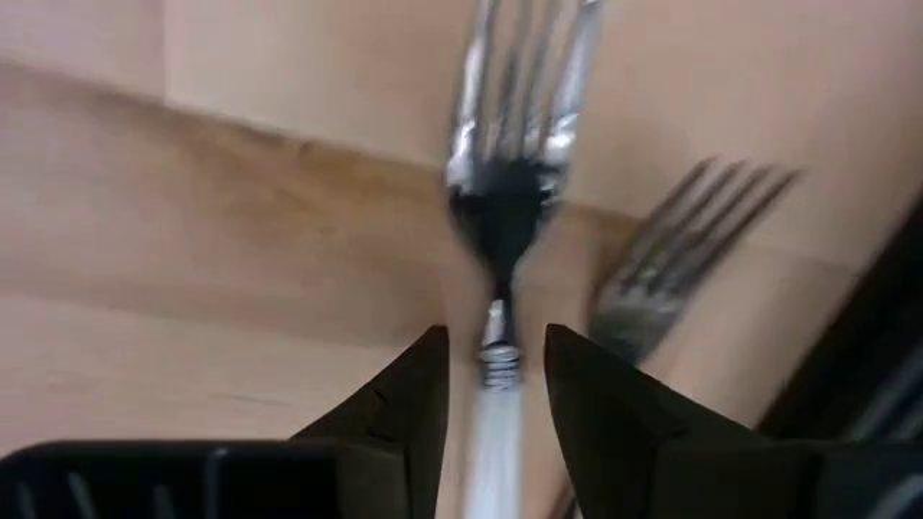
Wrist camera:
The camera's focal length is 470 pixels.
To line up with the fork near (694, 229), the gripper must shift right.
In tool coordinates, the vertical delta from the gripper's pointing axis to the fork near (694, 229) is 2.7 cm up.
